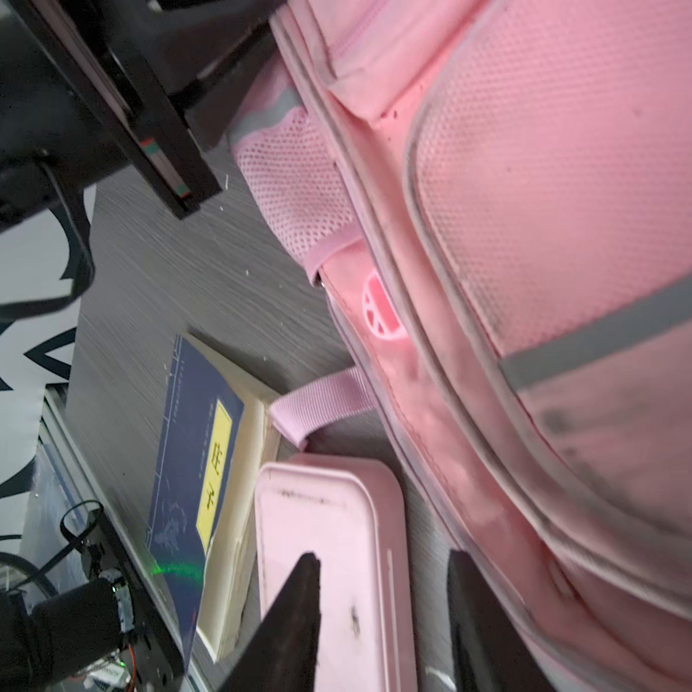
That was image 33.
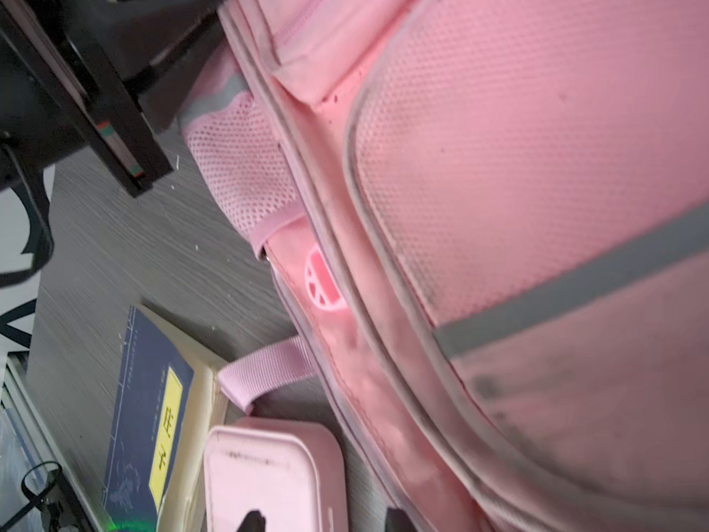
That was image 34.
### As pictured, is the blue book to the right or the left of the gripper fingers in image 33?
left

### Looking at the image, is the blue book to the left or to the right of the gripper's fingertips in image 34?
left

